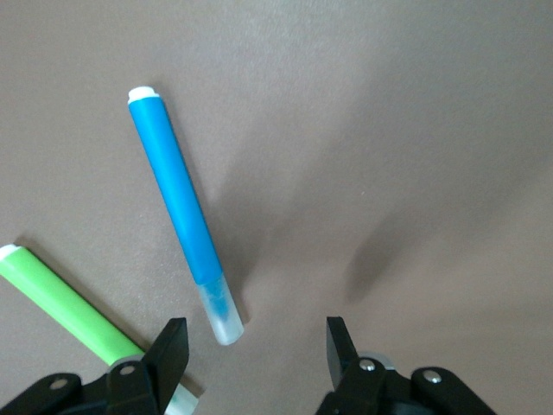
Suppose the blue marker at (147, 107) stays put and the lime-green marker at (22, 268) gets nudged toward it. Seen from the camera, does the lime-green marker at (22, 268) slide left or right? right
If this photo were printed on thin paper and viewed through the back against a light, would the lime-green marker at (22, 268) appear to the right or left of the blue marker at (147, 107)? right
After rotating the image 180 degrees, would the blue marker at (147, 107) be shown lower than the lime-green marker at (22, 268)? yes
Moving your eyes downward from the top of the picture, which do you hit first: the blue marker at (147, 107) or the lime-green marker at (22, 268)? the blue marker
